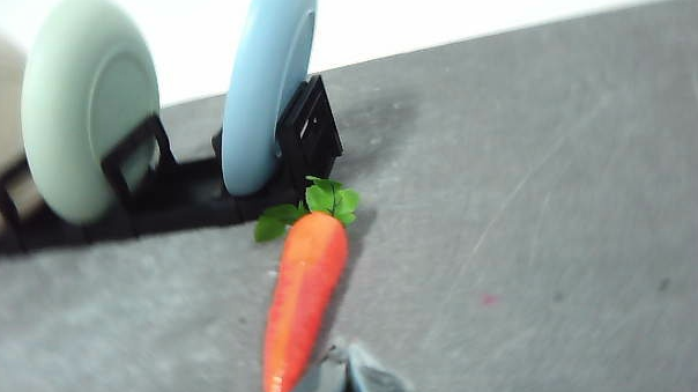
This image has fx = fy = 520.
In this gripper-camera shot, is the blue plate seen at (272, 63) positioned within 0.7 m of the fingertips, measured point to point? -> yes
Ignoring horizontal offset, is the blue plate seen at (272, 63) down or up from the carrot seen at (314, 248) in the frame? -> up
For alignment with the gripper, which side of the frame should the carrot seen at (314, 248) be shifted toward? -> right
